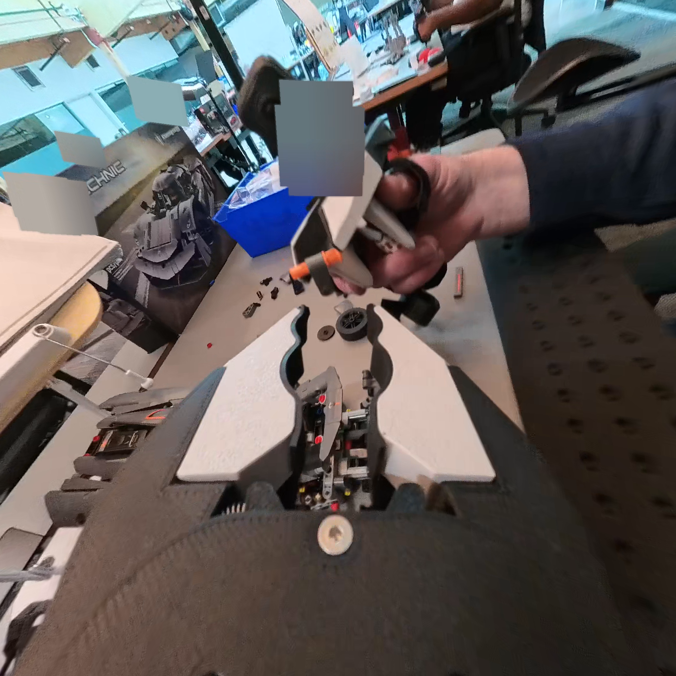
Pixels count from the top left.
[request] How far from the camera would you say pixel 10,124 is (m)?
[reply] 4.166 meters
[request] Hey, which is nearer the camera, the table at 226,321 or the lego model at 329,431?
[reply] the lego model
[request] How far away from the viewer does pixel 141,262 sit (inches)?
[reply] 18.4 inches
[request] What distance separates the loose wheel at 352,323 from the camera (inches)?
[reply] 13.1 inches
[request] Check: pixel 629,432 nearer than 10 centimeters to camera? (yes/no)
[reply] no
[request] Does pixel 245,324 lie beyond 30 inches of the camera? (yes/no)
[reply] no
